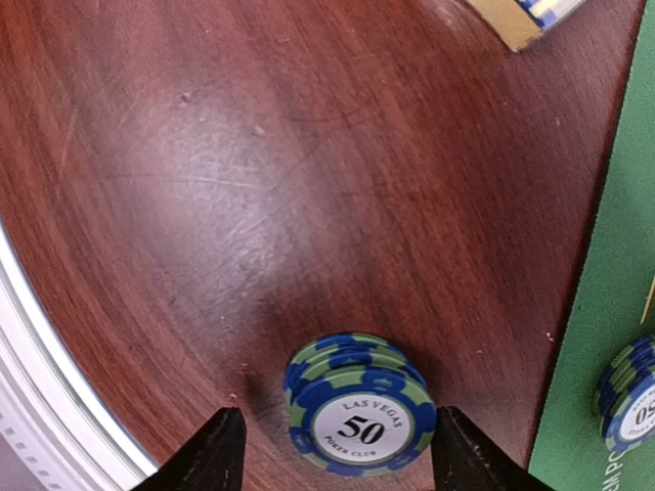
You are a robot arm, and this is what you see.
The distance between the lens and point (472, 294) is 9.0 cm.
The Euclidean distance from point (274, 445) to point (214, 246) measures 7.2 cm.
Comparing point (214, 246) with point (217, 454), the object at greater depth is point (214, 246).
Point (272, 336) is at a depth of 9.7 cm.
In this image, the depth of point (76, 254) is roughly 9.6 cm.
